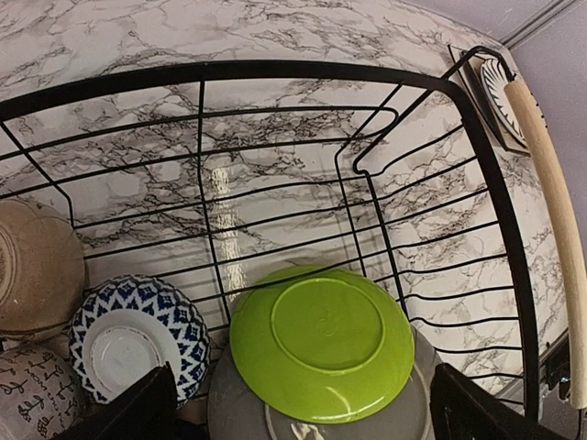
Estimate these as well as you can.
### From the lime-green plate at (323, 341) to the blue-patterned bowl at (138, 324): what is the 3D move in camera-relative left/right, up/down and forward/back? Measure in cm. Positive means right and up and forward. Return JSON.
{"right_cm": -12.0, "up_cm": 2.0, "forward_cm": -4.1}

### Keeping the grey plate at (239, 416) where it is, which way must the blue-patterned bowl at (138, 324) be moved to reach it, right or left? Return JSON.
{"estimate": "right"}

### In the photo, which way is away from the grey plate at (239, 416) for the gripper, vertically speaking? Return JSON.
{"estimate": "up"}

